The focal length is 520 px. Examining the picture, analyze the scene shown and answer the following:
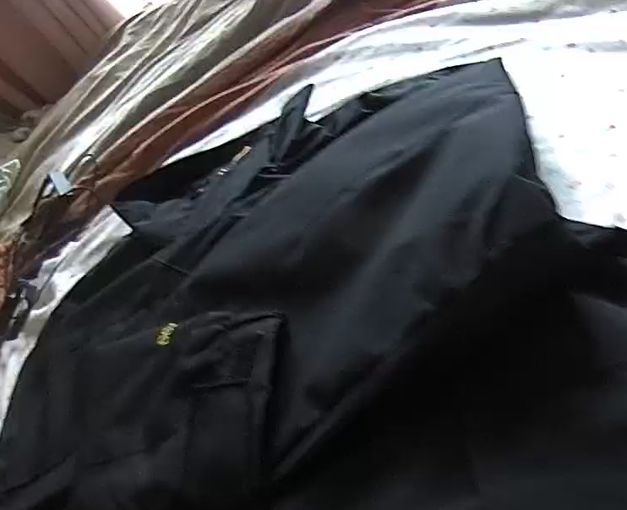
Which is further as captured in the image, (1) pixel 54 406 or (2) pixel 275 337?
(1) pixel 54 406

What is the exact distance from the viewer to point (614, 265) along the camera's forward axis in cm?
17.6

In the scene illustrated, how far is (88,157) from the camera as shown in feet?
3.052

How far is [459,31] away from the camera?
482 mm

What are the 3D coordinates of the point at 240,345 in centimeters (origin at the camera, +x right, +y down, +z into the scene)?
(-3.7, 4.4, 25.9)

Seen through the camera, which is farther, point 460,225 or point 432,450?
point 460,225

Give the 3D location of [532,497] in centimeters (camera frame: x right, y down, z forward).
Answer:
(6.6, 7.2, 13.4)

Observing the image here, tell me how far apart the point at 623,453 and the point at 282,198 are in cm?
26.7

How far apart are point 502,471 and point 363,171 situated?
19.8 cm

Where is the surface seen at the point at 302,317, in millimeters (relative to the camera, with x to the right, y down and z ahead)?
(-5, 31, 260)

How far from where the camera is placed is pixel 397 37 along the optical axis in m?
0.542

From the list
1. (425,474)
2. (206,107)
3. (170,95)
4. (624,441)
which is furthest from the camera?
(170,95)

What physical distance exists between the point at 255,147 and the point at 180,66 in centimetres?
47.0

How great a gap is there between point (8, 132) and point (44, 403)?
1419 mm

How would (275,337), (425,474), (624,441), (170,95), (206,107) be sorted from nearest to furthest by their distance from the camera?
(624,441) → (425,474) → (275,337) → (206,107) → (170,95)

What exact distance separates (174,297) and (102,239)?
37.7 cm

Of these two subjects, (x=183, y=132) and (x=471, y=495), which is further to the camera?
(x=183, y=132)

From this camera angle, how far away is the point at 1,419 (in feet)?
1.850

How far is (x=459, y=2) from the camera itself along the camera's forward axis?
0.544 metres

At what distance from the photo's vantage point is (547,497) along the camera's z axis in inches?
5.19

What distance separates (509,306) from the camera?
183mm

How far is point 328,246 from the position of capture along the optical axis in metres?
0.280

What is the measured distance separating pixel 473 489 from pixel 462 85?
0.279 m
